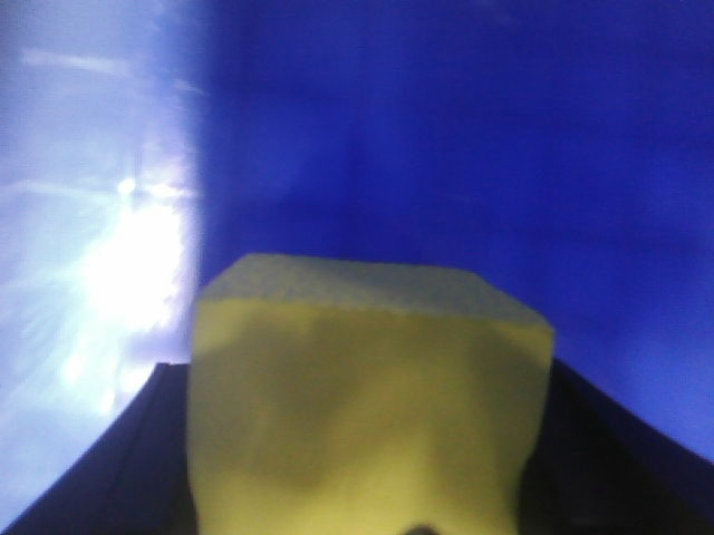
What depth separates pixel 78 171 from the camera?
142mm

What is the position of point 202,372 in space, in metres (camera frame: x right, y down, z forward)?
(-0.023, 0.019, 0.083)

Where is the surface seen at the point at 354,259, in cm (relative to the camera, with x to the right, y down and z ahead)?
(-0.1, 0.3, 14.9)

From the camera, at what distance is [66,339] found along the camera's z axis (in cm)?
14.4

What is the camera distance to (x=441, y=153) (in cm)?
15.2

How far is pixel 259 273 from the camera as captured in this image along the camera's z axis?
0.109 meters

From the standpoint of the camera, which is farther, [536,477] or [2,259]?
[2,259]

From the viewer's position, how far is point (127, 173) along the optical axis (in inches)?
5.64

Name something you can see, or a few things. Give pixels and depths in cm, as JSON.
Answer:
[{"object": "bright glare", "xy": [90, 256], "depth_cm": 14.3}, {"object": "yellow foam block", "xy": [363, 402], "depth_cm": 8.3}]

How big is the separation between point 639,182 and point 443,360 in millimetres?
108

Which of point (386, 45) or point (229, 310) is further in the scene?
point (386, 45)

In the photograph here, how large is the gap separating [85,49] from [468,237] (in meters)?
0.111

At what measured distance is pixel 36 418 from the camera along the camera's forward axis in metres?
0.144

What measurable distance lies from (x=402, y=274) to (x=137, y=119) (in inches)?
3.13

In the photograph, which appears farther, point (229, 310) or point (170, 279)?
point (170, 279)

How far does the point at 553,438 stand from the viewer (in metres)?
0.087

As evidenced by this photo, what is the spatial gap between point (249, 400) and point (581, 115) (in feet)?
0.409

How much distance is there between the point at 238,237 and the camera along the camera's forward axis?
0.146 meters
